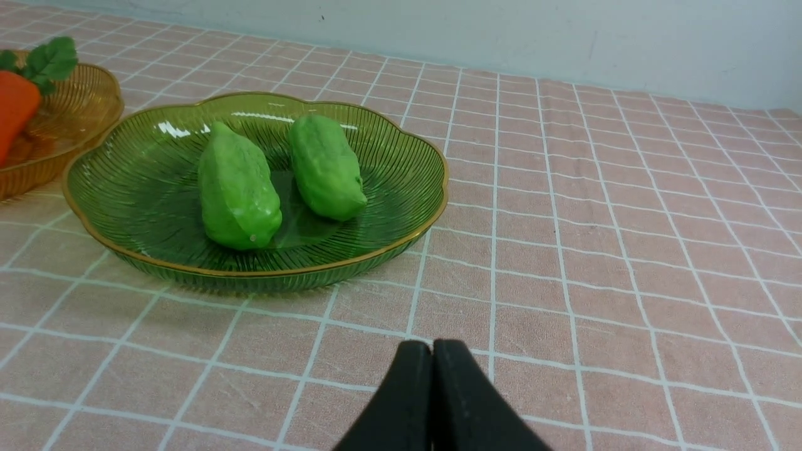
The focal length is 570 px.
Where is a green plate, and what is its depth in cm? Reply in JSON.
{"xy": [124, 187], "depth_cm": 39.7}
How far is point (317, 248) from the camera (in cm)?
38.5
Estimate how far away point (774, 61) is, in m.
0.69
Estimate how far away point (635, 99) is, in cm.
70.2
